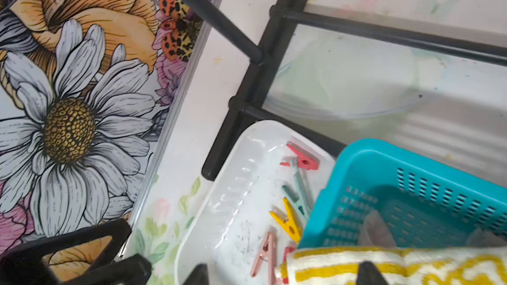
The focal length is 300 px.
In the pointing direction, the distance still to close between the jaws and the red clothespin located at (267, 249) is 0.22 m.
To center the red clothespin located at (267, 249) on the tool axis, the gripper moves 0.02 m left and 0.26 m down.
